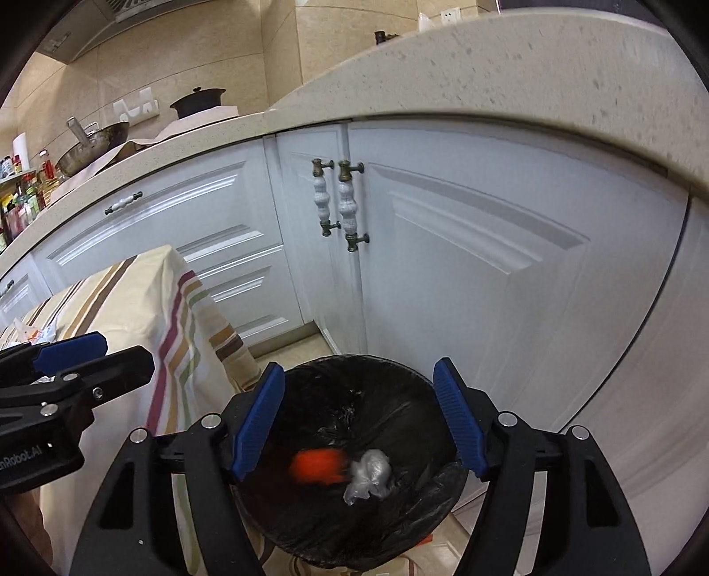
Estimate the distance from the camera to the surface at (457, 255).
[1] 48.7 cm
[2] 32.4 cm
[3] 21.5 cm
3
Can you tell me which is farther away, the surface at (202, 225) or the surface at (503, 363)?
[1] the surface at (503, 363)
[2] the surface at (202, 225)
2
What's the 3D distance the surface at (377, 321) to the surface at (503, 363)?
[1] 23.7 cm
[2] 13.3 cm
1
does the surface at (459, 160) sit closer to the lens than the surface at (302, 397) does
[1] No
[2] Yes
2
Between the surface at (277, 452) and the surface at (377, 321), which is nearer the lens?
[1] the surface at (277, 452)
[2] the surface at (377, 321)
1
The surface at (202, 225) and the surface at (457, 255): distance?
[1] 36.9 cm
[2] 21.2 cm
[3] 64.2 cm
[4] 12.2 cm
3
